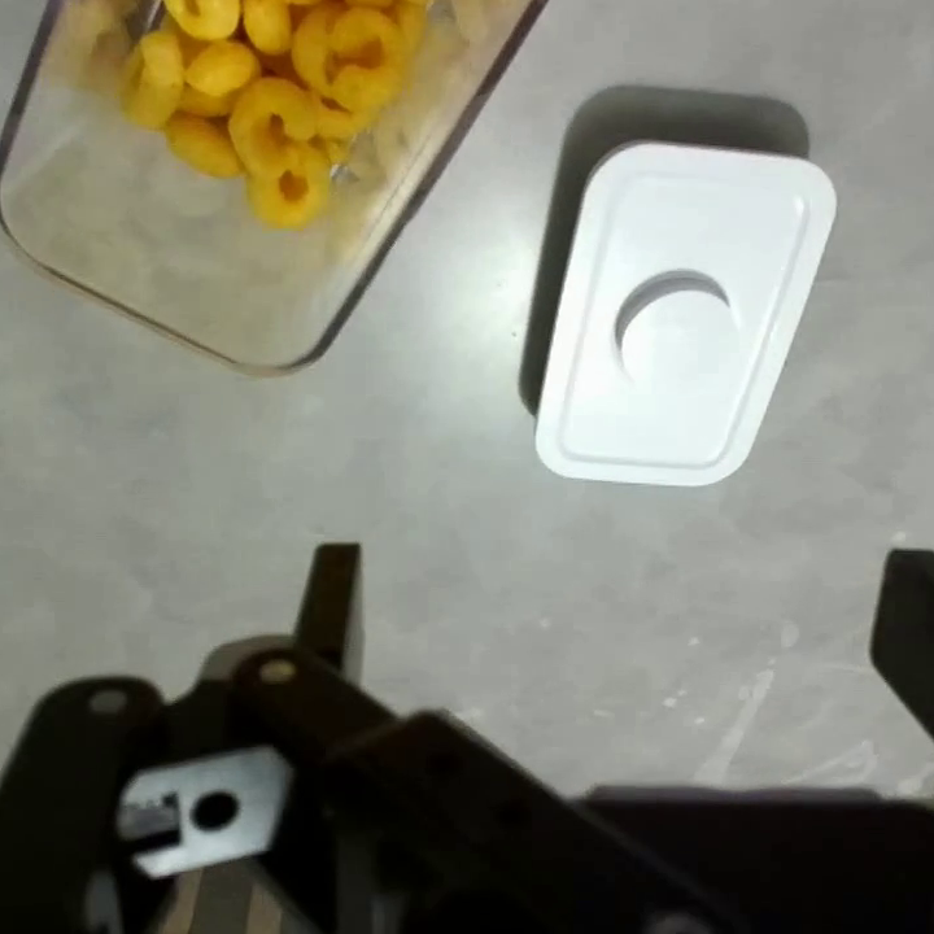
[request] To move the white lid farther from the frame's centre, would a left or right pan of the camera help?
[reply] left
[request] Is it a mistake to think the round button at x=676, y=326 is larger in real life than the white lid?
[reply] yes
